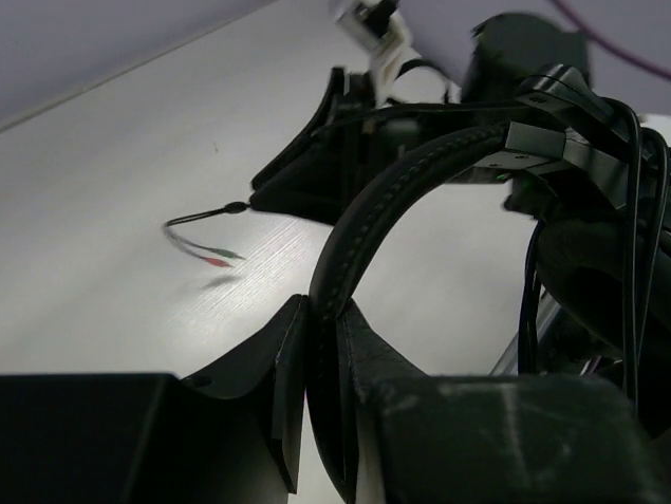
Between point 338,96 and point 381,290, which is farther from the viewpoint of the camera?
point 381,290

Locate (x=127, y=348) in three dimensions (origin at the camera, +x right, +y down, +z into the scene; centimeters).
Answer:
(-24.2, 11.2, 47.7)

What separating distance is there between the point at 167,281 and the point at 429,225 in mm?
389

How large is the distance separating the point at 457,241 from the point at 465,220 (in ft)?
0.150

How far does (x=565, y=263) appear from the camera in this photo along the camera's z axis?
159 mm

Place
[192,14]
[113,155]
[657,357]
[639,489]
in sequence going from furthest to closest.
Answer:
[192,14] > [113,155] > [657,357] > [639,489]

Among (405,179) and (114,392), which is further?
(405,179)

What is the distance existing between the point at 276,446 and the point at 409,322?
0.516m

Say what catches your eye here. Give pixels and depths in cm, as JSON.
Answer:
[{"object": "headband", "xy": [387, 201], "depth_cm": 12.4}]

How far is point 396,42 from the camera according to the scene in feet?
0.861

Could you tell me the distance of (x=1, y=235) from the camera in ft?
1.630

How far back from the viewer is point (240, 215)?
0.580 metres

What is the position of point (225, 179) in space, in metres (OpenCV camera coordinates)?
(-0.158, -0.105, 0.598)

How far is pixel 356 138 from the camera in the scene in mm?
272

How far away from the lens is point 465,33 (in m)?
0.732

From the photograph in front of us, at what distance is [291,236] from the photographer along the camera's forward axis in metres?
0.584

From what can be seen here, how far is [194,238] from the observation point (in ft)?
1.806

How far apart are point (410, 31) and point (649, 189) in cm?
77.9
